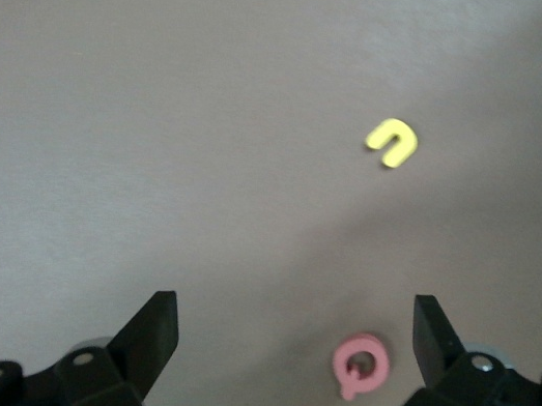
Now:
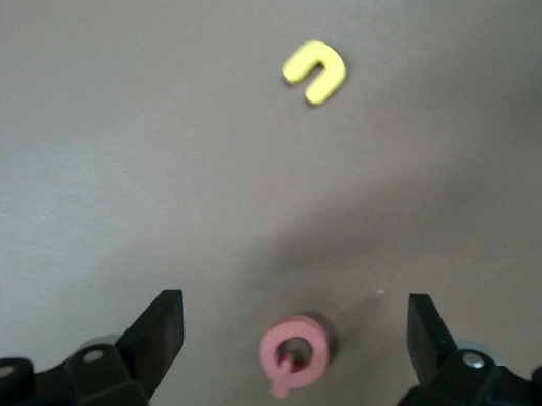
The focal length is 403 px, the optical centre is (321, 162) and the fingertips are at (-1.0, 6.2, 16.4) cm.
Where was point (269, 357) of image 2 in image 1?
[341, 368]
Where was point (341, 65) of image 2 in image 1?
[414, 139]
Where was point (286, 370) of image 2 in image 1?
[354, 377]
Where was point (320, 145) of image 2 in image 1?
[390, 199]
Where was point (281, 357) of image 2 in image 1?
[349, 367]
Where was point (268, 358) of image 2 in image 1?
[340, 369]
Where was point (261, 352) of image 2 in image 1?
[335, 362]
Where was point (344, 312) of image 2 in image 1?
[401, 332]
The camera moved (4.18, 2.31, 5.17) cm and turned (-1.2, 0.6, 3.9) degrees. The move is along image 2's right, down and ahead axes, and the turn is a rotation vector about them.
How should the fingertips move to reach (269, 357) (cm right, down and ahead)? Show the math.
Match in image 1: (341, 368)
Lens distortion: small
Without the rotation = (341, 368) rotated by (1.2, -0.6, -3.9) degrees = (350, 356)
Shift in x = 350 − 269 = 81 px
Pixels from centre = 350 − 321 = 29 px
Depth = (focal length × move right − pixels from centre × move ahead) ÷ shift = (403 × 4.18 − 29 × 5.17) ÷ 81 = (1684.54 − 149.93) ÷ 81 = 1534.61 ÷ 81 = 18.9 cm
Right of the camera = (x − centre x) × depth ÷ focal length = (269 − 321) × 18.9 ÷ 403 = -2.4 cm
Down from the camera = (y − centre y) × depth ÷ focal length = (357 − 162) × 18.9 ÷ 403 = 9.1 cm
From the fingertips = (right, down, depth) − fingertips = (-2.4, 9.1, 18.9) − (-1.0, 6.2, 16.4) = (-1.4, 2.9, 2.5) cm
If I closed now, would that point be between the fingertips? no
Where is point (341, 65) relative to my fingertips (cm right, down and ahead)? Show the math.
Match in image 1: (414, 139)
Lens distortion: small
Without the rotation = (414, 139) rotated by (1.2, -0.6, -3.9) degrees = (408, 124)
Shift in x = 408 − 341 = 67 px
Pixels from centre = 408 − 321 = 87 px
Depth = (focal length × move right − pixels from centre × move ahead) ÷ shift = (403 × 4.18 − 87 × 5.17) ÷ 67 = (1684.54 − 449.79) ÷ 67 = 1234.75 ÷ 67 = 18.4 cm
Right of the camera = (x − centre x) × depth ÷ focal length = (341 − 321) × 18.4 ÷ 403 = 0.9 cm
Down from the camera = (y − centre y) × depth ÷ focal length = (65 − 162) × 18.4 ÷ 403 = -4.4 cm
From the fingertips = (right, down, depth) − fingertips = (0.9, -4.4, 18.4) − (-1.0, 6.2, 16.4) = (1.9, -10.6, 2.0) cm
If I closed now, would that point be between the fingertips? no
